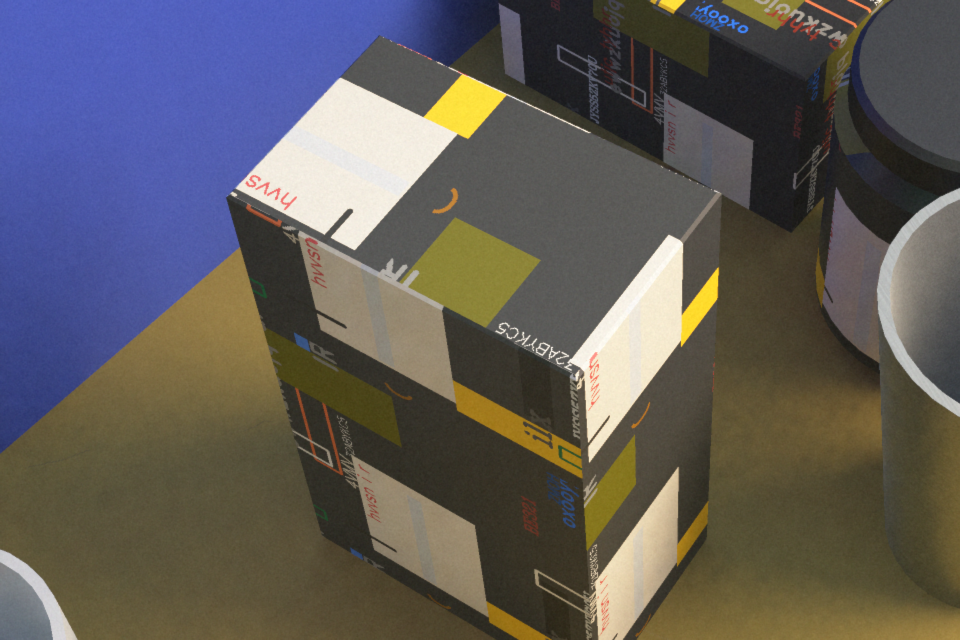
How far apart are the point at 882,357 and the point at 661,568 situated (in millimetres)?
92

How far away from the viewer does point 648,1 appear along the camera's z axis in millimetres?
580

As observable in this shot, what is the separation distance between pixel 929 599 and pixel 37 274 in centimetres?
26.9

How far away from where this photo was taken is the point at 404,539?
1.721ft

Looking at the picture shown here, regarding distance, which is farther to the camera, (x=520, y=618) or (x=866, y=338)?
(x=866, y=338)

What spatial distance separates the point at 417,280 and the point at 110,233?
18.3cm

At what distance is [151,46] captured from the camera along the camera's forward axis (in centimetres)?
54.2

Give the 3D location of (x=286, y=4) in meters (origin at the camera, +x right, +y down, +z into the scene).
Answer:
(-0.058, -0.095, 0.579)

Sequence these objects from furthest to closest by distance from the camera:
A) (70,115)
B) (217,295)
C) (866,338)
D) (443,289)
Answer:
(217,295), (866,338), (70,115), (443,289)

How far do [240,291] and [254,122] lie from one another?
2.20 inches

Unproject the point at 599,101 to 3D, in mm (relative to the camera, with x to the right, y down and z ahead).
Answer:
(39, -72, 636)

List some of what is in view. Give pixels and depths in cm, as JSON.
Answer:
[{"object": "box", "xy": [489, 346], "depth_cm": 41.2}]

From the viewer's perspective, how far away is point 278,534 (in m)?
0.564

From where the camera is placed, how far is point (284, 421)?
1.926ft

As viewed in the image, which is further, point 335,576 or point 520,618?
point 335,576

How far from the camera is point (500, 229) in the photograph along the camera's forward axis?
424mm

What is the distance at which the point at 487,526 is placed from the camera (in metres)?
0.484

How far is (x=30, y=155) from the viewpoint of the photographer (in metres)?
0.527
